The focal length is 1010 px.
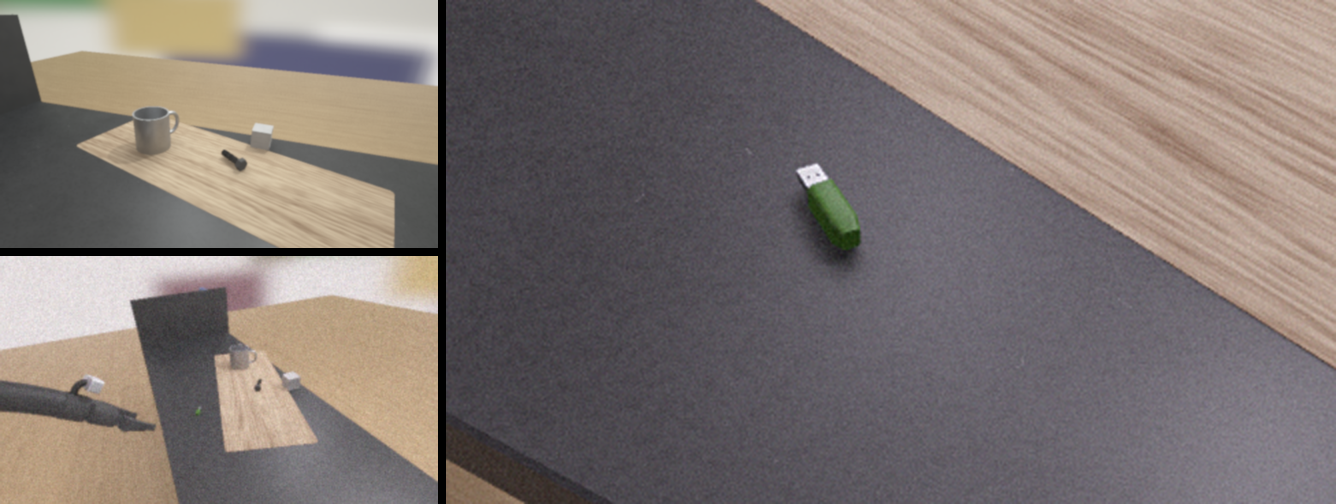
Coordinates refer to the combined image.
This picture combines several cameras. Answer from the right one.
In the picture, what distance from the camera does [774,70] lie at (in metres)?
0.440

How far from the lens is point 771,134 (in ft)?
1.337

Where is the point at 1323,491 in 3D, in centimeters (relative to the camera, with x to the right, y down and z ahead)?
(12.6, 7.0, 28.6)

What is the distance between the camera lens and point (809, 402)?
1.022 ft

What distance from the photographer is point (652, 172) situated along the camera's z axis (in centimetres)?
39.0

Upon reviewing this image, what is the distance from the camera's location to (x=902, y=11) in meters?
0.476

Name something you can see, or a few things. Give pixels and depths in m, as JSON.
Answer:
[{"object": "plug", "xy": [830, 209], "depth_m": 0.357}]

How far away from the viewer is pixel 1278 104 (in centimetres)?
42.4

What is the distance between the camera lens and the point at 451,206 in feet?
1.234

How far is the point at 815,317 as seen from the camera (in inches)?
13.26
